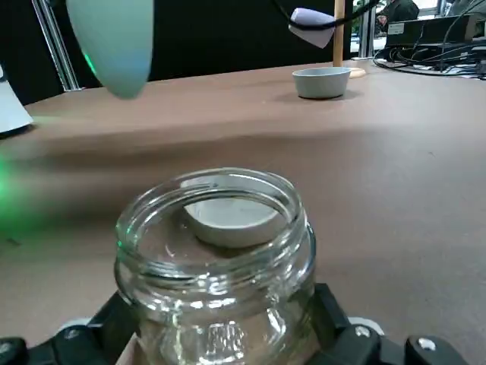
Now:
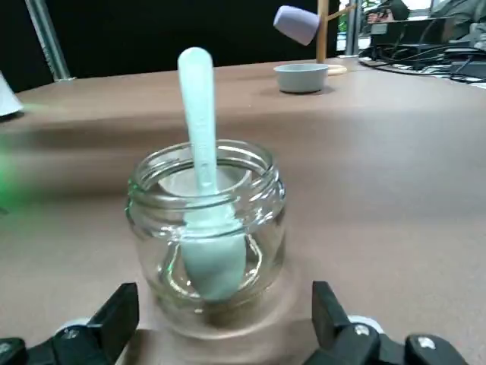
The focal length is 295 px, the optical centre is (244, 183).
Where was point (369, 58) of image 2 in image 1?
[386, 60]
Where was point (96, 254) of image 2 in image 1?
hidden
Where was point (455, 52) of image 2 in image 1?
[484, 50]
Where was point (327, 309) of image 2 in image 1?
on the gripper
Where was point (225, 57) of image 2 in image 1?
[236, 62]
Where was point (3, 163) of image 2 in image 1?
[11, 185]
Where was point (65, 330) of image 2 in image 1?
on the gripper
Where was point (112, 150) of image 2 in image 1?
[126, 168]
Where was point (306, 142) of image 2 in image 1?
[337, 156]
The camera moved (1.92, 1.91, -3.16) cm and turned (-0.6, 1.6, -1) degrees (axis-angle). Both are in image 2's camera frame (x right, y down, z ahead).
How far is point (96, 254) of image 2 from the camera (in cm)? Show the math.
In image 1: hidden, so can't triangulate
Estimated depth ≈ 20.1 cm
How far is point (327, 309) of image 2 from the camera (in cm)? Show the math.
In image 1: it moves with the camera, so can't triangulate
Estimated depth ≈ 11.3 cm
